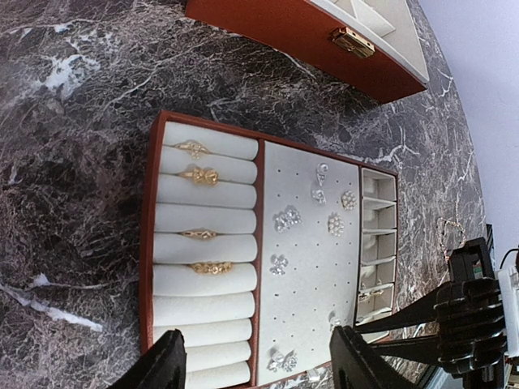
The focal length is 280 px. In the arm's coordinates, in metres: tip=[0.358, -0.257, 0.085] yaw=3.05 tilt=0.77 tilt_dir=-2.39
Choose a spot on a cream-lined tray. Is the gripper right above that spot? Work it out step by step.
Cream-lined tray: at (256, 289)
Where the gripper would land: (208, 312)
Gap right in the picture: about 0.029 m
Gap up in the picture: about 0.009 m
Picture right, in the arm's axes = (cos(yaw), sin(yaw)) = (cos(3.05), sin(3.05)) = (-0.996, 0.091)
Picture up, in the arm's axes = (-sin(yaw), cos(yaw)) = (-0.091, -0.996)
Move = gap right * picture right + gap up * picture up = 0.029 * (-0.996, 0.091) + 0.009 * (-0.091, -0.996) = (-0.030, -0.006) m
Goal = tip + move = (0.358, -0.257) + (-0.030, -0.006) = (0.328, -0.263) m
Distance to move = sqrt((-0.030)^2 + (-0.006)^2) = 0.031 m
Lined up (within 0.02 m)? 0.031 >= 0.02, so no
